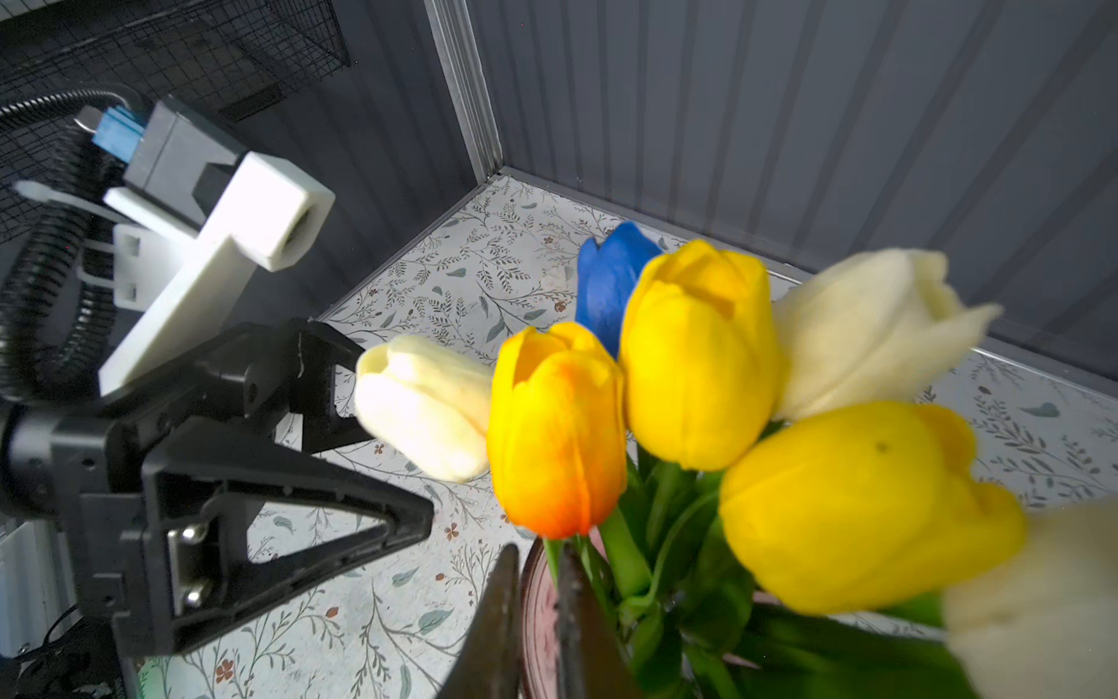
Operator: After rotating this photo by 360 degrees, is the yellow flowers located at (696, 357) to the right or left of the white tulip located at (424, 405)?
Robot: right
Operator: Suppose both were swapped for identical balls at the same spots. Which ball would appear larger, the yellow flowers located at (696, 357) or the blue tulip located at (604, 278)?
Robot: the yellow flowers
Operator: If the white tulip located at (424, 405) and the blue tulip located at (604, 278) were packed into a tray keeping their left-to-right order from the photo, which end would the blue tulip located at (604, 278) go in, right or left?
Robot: right
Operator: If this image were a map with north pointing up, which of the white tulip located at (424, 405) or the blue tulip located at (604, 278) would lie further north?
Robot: the blue tulip
